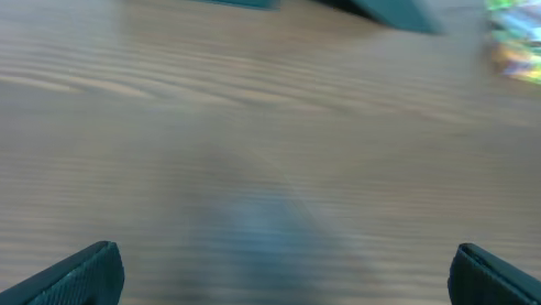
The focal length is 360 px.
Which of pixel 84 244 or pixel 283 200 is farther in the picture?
pixel 283 200

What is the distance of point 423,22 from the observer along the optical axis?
482mm

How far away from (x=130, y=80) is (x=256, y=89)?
4.34 inches

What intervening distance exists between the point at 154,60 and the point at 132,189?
0.140 metres

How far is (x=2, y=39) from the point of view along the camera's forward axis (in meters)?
0.311

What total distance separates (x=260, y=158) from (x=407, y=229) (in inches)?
4.86

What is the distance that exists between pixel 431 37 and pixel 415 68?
92mm

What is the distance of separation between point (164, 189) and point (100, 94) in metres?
0.107

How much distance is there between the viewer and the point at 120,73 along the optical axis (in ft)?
1.022

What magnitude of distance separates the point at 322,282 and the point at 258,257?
43mm

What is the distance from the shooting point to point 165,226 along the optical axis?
234 millimetres

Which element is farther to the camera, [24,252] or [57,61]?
[57,61]

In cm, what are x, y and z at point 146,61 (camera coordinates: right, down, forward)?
(-11.3, -8.4, 32.8)

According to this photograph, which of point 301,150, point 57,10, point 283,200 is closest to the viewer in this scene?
point 283,200

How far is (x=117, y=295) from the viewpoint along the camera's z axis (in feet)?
0.326

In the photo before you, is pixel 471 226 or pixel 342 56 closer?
pixel 471 226

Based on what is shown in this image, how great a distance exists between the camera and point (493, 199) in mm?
299

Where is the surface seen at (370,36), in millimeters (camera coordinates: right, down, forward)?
(123, -143, 430)

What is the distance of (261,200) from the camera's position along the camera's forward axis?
25.8 centimetres

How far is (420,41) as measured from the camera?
44.8 centimetres

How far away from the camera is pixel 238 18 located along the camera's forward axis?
0.401 metres

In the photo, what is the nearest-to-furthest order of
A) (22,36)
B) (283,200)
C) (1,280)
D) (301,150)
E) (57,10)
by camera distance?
1. (1,280)
2. (283,200)
3. (301,150)
4. (22,36)
5. (57,10)

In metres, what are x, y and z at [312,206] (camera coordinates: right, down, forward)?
(0.031, 0.039, 0.263)
